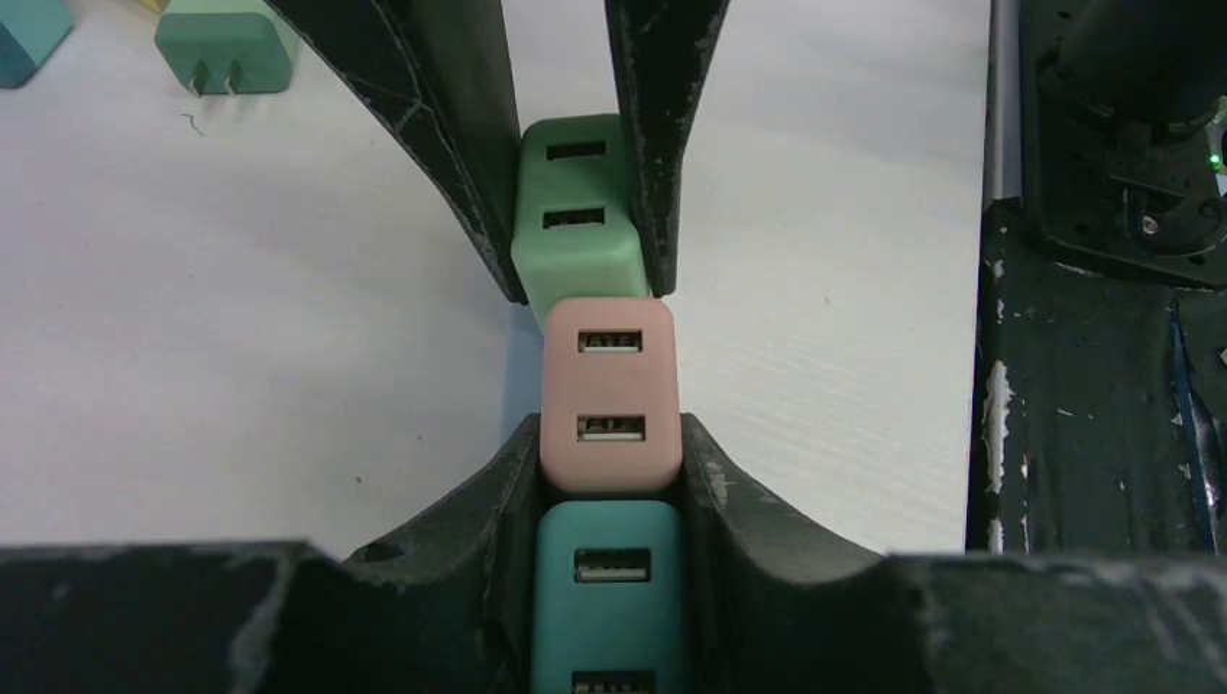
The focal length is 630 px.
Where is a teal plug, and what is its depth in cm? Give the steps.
Location: (611, 635)
Endpoints: (536, 597), (685, 597)
Size in the image = 685 - 536 = 149 px
True size ≈ 2.3 cm
Depth = focal length × true size / size in the image = 630 × 2.3 / 149 = 9.7 cm
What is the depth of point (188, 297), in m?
0.206
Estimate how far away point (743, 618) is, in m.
0.076
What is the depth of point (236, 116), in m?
0.249
